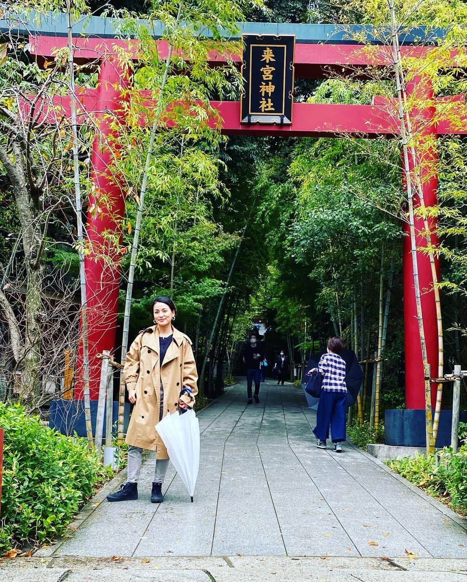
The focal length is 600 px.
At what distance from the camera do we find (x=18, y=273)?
5977 mm

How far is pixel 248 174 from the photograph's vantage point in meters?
12.5

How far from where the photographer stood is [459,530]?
11.9 feet

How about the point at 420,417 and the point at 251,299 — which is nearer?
the point at 420,417

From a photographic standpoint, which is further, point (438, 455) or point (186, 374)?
point (438, 455)

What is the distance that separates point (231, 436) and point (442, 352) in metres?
2.89

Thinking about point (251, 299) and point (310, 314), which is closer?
point (310, 314)

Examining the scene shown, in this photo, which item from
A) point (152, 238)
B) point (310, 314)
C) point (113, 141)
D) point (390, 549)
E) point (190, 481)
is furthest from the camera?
point (310, 314)

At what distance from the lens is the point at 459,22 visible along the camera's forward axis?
6.19 meters

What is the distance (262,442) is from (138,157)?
144 inches

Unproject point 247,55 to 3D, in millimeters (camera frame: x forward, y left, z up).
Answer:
(7230, -175, 2855)

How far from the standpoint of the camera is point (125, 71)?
5.76m

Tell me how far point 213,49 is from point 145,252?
258 cm

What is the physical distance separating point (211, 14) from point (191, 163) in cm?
144

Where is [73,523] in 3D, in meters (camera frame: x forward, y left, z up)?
(3.54, 0.95, -1.38)

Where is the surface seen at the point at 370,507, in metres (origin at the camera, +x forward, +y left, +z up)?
(4.14, -0.95, -1.50)

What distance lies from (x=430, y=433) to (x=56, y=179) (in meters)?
4.52

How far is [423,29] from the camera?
720cm

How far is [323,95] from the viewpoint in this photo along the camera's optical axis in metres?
12.2

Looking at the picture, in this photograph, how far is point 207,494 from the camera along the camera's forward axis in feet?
14.3

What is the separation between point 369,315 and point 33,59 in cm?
701

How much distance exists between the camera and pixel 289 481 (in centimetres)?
490

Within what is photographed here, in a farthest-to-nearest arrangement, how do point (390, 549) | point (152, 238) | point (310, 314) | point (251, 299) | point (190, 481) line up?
point (251, 299), point (310, 314), point (152, 238), point (190, 481), point (390, 549)
